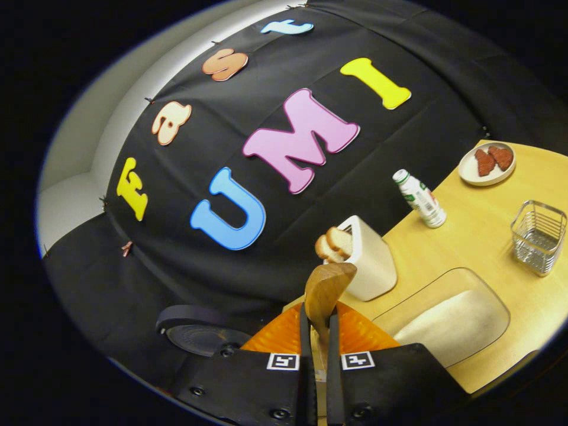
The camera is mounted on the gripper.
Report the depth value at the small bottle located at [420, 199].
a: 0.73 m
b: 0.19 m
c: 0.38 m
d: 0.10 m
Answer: c
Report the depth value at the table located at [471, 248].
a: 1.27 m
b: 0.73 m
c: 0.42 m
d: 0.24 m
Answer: d
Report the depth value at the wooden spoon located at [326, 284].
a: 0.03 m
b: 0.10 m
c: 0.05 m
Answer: b
